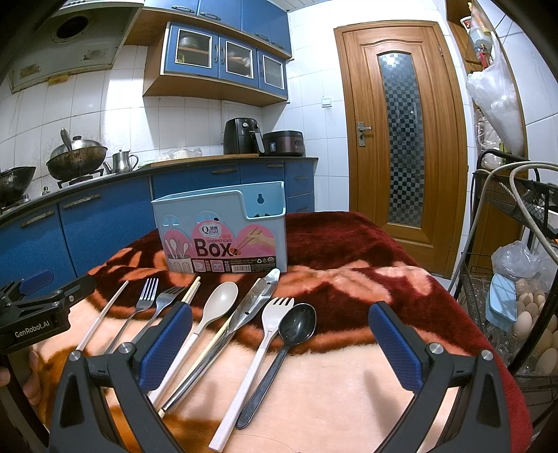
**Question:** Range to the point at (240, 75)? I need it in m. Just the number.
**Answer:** 1.066

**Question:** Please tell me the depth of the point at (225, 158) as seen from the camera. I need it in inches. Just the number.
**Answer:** 35.4

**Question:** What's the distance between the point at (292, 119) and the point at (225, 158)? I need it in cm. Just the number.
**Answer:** 96.0

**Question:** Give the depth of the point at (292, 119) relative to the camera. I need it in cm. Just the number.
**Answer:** 154.2

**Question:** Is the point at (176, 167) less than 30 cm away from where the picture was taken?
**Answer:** No

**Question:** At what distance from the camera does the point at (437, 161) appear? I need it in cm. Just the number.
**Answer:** 102.1

